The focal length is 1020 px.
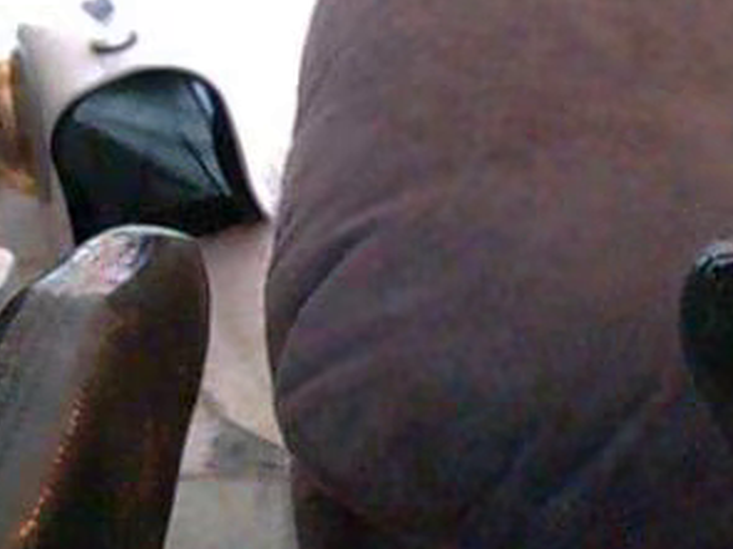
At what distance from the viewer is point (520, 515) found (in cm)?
27.5

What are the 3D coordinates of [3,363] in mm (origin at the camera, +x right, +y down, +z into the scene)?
(-26, 6, 72)

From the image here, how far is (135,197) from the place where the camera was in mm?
1032

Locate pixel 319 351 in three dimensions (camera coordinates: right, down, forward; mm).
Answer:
(-13, 21, 289)

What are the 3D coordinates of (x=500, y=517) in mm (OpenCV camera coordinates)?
(36, 65, 277)

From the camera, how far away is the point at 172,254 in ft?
0.316

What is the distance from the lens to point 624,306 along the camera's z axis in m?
0.267

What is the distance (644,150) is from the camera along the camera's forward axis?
297 millimetres

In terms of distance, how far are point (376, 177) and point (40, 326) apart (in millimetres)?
236

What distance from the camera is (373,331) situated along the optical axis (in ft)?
0.920

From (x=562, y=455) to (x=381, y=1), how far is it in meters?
0.191

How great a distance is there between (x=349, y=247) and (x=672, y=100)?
0.113 metres

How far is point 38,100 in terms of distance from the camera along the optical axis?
0.944 metres

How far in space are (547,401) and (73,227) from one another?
0.813 m

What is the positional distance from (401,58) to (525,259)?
0.102m

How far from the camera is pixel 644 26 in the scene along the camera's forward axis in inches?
13.41

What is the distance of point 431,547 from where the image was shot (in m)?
0.300

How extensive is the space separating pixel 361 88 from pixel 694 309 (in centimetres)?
24.7
